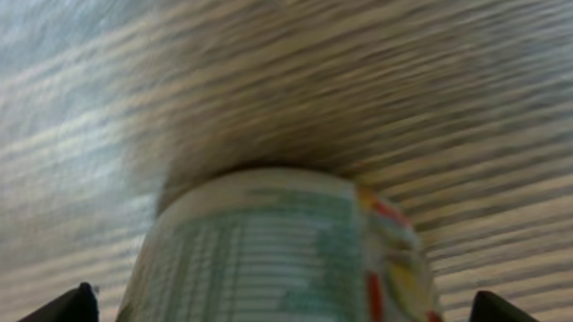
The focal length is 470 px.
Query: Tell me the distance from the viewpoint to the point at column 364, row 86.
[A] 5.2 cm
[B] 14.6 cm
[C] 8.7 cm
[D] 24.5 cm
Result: [C] 8.7 cm
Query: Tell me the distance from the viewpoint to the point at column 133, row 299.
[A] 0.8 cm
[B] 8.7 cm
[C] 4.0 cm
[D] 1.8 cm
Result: [B] 8.7 cm
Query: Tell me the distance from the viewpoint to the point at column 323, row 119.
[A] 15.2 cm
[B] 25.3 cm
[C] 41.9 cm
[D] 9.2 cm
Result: [D] 9.2 cm
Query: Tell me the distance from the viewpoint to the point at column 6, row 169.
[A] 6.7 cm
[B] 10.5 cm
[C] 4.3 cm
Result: [B] 10.5 cm
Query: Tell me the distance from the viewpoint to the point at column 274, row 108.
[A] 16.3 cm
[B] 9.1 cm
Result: [B] 9.1 cm
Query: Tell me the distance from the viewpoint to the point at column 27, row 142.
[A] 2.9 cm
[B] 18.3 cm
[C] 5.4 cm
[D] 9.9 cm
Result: [D] 9.9 cm
